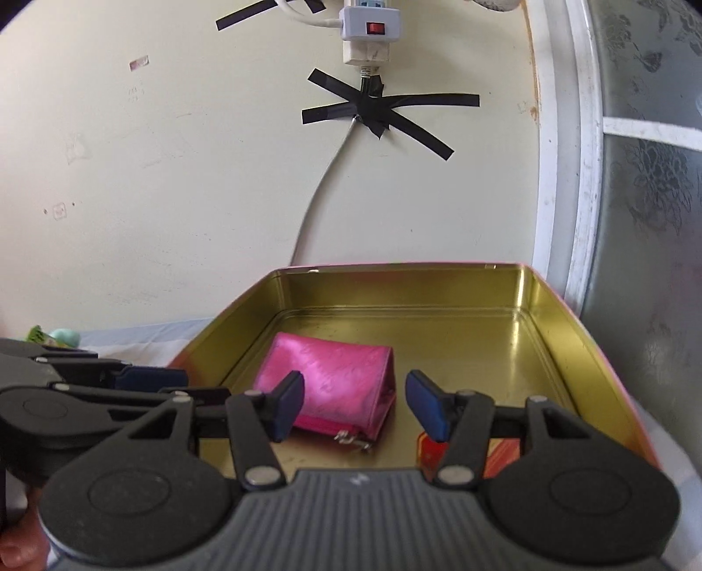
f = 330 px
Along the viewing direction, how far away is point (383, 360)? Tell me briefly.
Depth: 23 centimetres.
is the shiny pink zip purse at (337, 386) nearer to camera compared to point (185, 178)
yes
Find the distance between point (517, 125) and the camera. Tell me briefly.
I'd say 37 centimetres.
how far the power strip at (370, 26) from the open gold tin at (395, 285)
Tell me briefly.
29 centimetres or so.
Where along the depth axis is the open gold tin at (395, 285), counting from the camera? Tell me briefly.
37 centimetres or so.
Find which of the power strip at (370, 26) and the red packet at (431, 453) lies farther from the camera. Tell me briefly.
The farther one is the power strip.
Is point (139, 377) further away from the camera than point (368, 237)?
no
